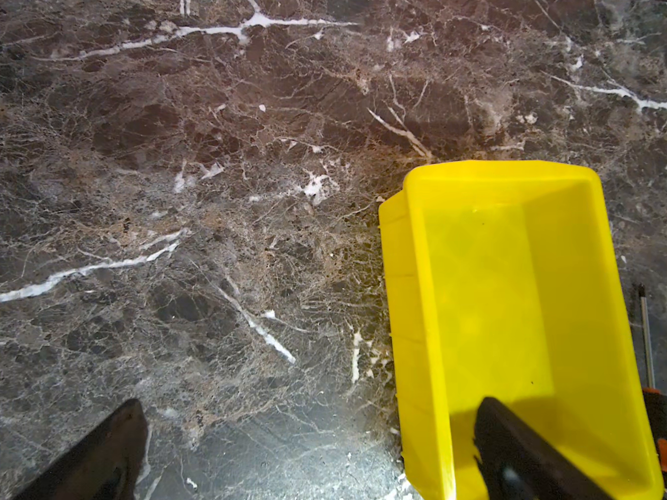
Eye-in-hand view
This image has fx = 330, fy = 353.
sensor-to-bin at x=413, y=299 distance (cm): 24.8
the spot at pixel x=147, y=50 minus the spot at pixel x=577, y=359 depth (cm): -4.1
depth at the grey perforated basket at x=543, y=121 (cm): Grey perforated basket not found
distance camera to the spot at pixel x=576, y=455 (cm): 31.2
